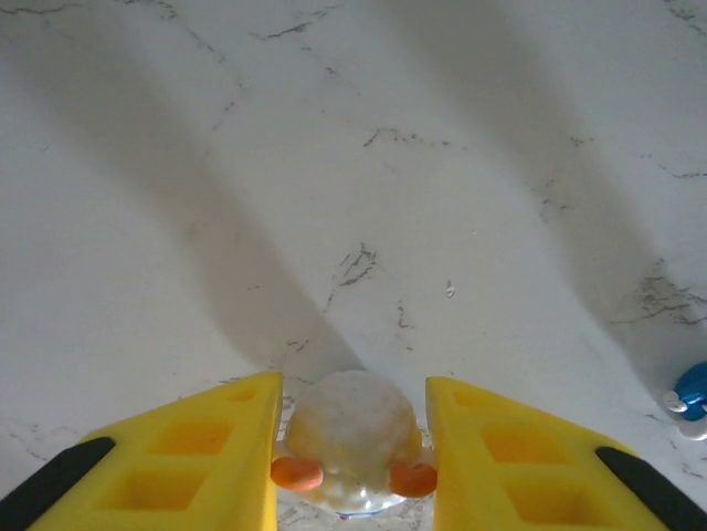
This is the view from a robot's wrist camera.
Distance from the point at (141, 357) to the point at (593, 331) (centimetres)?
Approximately 13.1 centimetres.
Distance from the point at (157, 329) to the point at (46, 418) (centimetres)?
Approximately 4.2 centimetres.
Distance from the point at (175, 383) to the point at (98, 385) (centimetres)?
Approximately 2.3 centimetres.
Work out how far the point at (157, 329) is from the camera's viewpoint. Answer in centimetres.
Approximately 12.5 centimetres.
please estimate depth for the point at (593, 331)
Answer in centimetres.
Approximately 12.3 centimetres.
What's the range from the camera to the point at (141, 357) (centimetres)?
Approximately 12.5 centimetres.
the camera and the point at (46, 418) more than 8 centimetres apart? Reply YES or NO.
YES.
